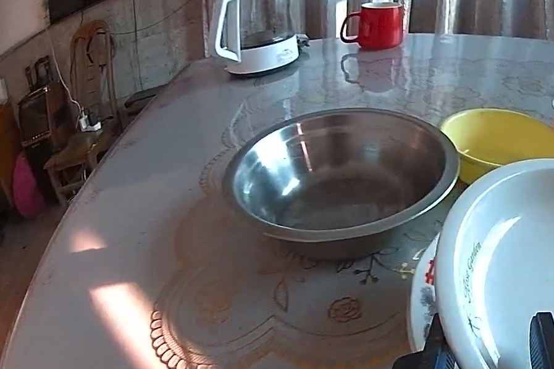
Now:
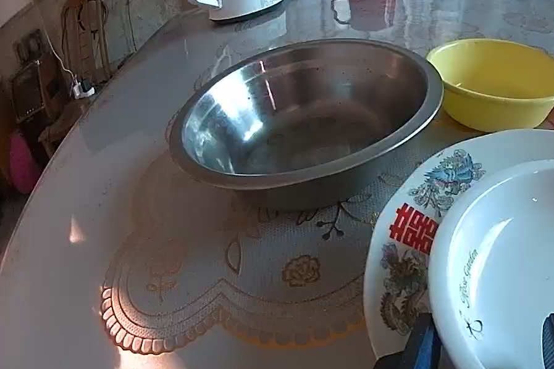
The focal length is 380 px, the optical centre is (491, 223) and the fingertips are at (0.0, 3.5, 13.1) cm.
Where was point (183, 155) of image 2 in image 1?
[236, 204]
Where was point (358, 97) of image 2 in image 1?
[385, 163]
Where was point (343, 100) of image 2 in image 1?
[371, 164]
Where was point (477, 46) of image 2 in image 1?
[481, 116]
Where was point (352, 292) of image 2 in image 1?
[390, 326]
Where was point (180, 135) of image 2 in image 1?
[232, 187]
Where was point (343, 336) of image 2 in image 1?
[383, 361]
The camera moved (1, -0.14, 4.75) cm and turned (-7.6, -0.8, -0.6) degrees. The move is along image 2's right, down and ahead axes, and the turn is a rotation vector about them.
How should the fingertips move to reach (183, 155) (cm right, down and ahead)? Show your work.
Match in image 1: (236, 204)
Lens distortion: too large to triangulate
Estimated depth ~ 15.1 cm
Right of the camera ~ -16.5 cm
Down from the camera ~ -3.7 cm
From the fingertips = (right, down, depth) - fingertips = (-16.5, -3.7, 15.1) - (0.0, 3.5, 13.1) = (-16.5, -7.2, 2.0) cm
Between the fingers? no
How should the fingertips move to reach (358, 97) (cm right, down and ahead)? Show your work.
Match in image 1: (385, 163)
Lens distortion: too large to triangulate
Estimated depth ~ 25.5 cm
Right of the camera ~ -9.7 cm
Down from the camera ~ -9.2 cm
From the fingertips = (right, down, depth) - fingertips = (-9.7, -9.2, 25.5) - (0.0, 3.5, 13.1) = (-9.7, -12.7, 12.4) cm
Between the fingers? no
